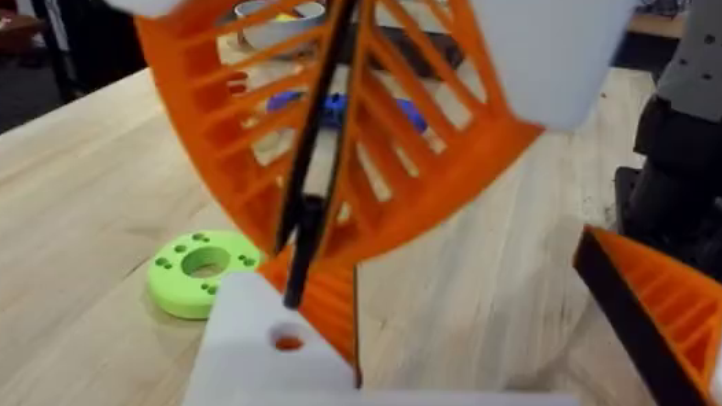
The holder at column 179, row 288 and the spot at column 162, row 41: which one is nearer to the camera? spot at column 162, row 41
Which one is less deep in the scene, the spot at column 242, row 209 or the spot at column 596, row 240? spot at column 242, row 209
Distance from camera: which is greater, the spot at column 213, row 232 or the spot at column 140, row 2? spot at column 213, row 232
